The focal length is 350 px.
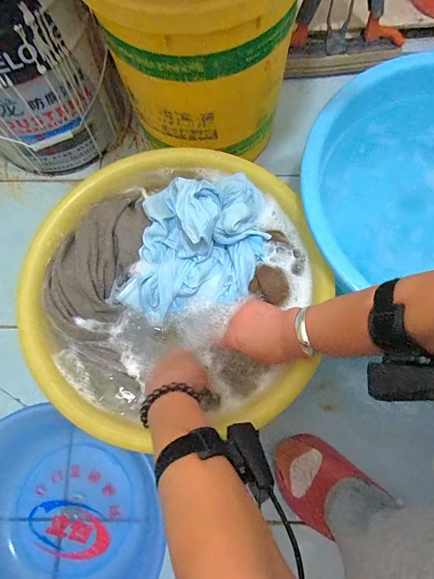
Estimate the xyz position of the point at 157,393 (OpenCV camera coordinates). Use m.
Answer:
(-0.065, 0.113, 0.386)

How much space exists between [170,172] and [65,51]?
22.9cm

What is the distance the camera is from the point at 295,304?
0.507 meters

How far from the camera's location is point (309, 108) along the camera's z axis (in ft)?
2.463

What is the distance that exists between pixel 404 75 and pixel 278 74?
0.272 metres

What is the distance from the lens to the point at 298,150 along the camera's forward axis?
73.4 centimetres

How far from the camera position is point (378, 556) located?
19.3 cm

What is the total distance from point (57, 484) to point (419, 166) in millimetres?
766

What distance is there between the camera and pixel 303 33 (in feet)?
2.302

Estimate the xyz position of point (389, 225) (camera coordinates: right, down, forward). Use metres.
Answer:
(0.266, -0.099, 0.546)

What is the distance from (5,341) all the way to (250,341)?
1.470ft

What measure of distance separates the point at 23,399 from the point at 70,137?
18.11 inches

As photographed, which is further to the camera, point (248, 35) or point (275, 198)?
point (275, 198)

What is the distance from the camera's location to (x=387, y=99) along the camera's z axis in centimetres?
55.5

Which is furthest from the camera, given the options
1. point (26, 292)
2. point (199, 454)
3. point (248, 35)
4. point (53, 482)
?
point (53, 482)

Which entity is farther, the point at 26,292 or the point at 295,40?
the point at 295,40

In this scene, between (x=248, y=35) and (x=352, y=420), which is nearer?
(x=248, y=35)

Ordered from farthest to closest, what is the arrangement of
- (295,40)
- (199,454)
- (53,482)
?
(295,40) → (53,482) → (199,454)

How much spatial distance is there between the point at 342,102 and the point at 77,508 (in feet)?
2.457

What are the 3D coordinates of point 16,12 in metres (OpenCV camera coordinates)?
(-0.249, -0.343, 0.437)

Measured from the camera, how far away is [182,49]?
1.381 ft

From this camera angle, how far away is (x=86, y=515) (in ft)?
1.761

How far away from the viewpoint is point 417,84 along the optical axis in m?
0.550
